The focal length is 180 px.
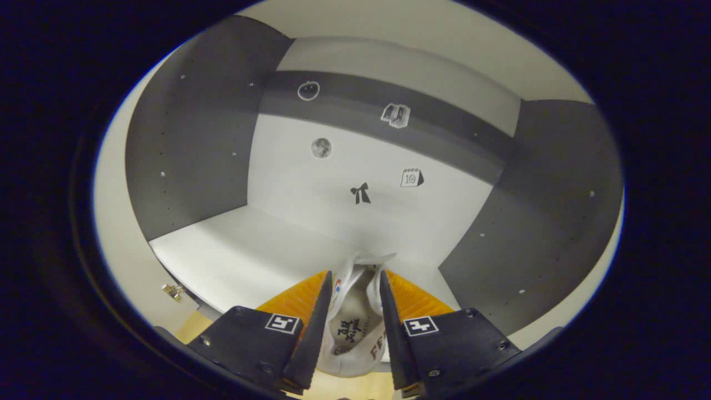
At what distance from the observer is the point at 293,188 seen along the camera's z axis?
1.155ft

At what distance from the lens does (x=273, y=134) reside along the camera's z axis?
12.14 inches

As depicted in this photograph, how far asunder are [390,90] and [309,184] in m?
0.25

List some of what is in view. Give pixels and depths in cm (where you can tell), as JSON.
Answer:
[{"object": "white shoe", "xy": [354, 319]}, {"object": "white shelf", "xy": [250, 250], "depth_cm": 24.7}]

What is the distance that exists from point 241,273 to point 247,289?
33mm

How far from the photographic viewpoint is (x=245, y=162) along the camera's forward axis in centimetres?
32.5

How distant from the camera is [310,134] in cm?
30.1

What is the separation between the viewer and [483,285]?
20.2 cm

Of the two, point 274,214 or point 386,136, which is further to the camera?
point 274,214

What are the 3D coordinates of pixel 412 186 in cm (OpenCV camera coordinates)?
(10.1, -3.6, 31.1)

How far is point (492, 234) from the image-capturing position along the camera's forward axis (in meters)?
0.24

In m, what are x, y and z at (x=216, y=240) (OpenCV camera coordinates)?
(-0.238, 0.069, 0.226)

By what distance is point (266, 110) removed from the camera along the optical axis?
0.29m

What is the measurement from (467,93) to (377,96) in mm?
174

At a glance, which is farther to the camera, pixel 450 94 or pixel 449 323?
pixel 450 94

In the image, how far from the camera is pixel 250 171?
0.35 meters

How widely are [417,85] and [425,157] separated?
154mm

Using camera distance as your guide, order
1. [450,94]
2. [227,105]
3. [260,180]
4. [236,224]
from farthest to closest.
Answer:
[260,180]
[236,224]
[450,94]
[227,105]
